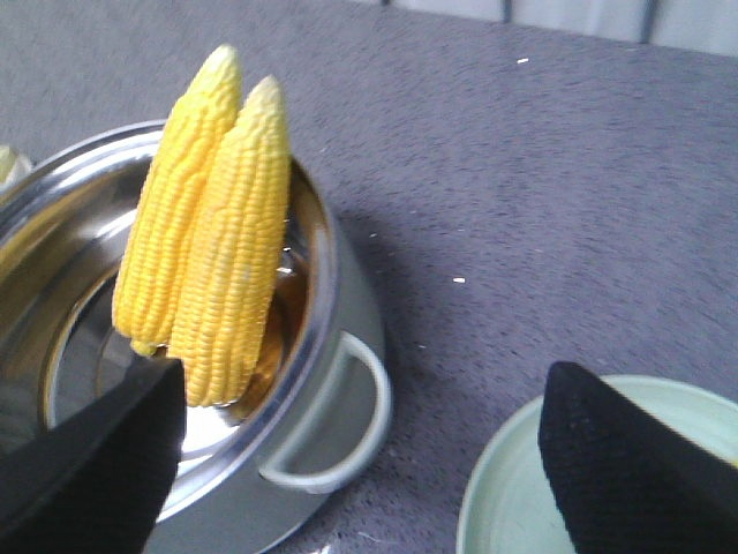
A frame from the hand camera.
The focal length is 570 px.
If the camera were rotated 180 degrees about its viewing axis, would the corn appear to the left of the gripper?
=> No.
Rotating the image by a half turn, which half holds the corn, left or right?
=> Right.
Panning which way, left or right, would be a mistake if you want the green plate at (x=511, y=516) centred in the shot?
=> Left.
